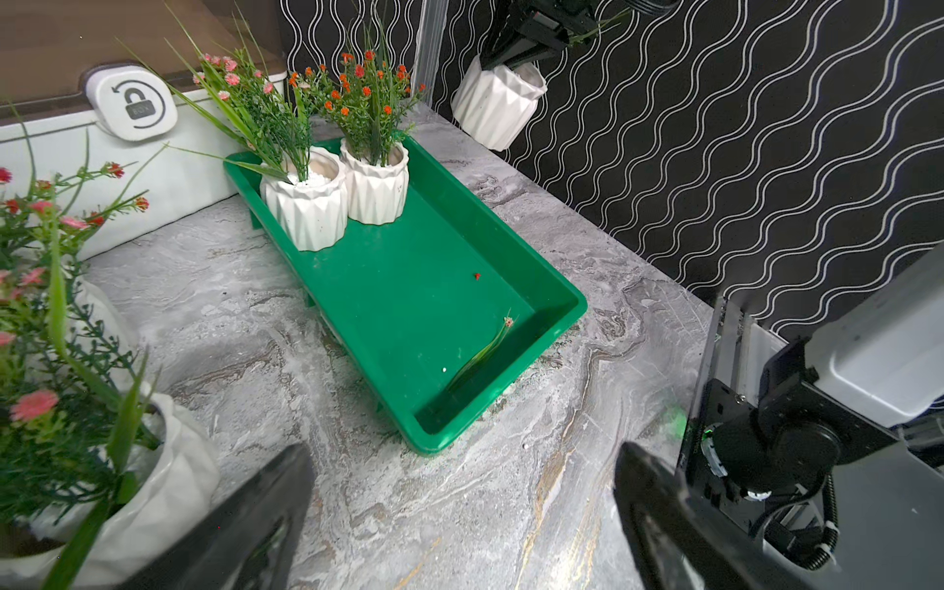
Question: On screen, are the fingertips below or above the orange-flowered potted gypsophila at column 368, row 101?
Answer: below

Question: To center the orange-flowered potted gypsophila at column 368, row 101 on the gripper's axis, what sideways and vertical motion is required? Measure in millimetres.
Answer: left by 105 millimetres; up by 88 millimetres

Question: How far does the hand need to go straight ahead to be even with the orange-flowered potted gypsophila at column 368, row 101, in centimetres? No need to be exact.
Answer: 34 centimetres

